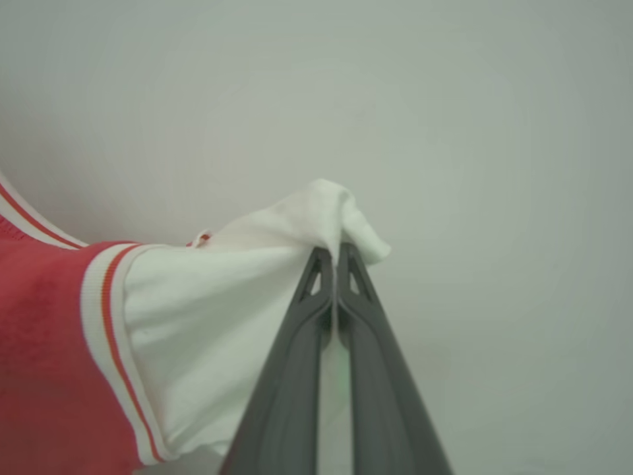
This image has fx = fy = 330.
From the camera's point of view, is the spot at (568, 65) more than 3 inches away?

Yes

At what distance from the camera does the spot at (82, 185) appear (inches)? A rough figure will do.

12 inches

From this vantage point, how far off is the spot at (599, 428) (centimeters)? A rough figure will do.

34 centimeters

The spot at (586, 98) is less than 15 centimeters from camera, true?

No

